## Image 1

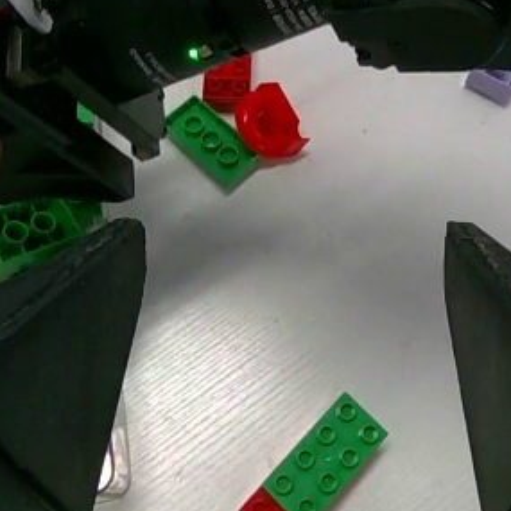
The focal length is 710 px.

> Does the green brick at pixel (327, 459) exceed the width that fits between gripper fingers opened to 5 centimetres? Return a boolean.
false
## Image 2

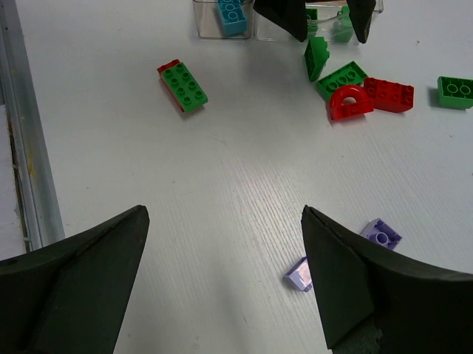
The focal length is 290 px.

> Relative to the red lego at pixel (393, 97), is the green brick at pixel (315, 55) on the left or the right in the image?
left
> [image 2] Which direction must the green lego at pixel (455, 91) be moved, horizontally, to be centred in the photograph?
left
